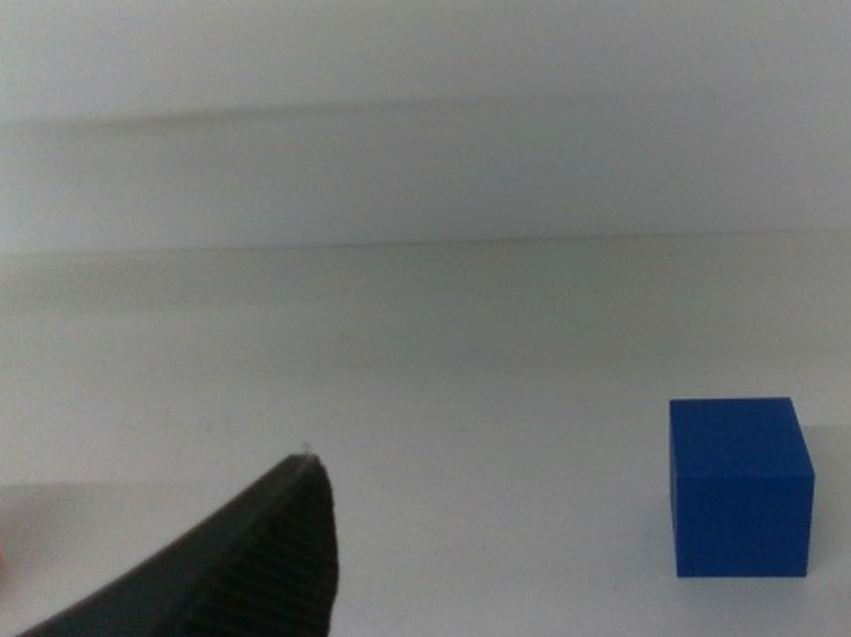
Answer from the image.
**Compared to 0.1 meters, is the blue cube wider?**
no

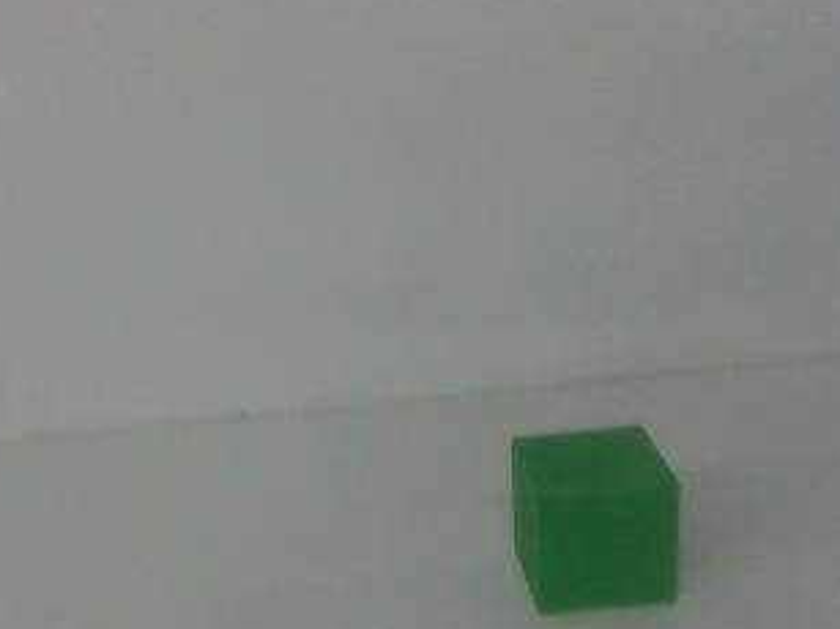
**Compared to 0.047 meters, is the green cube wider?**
yes

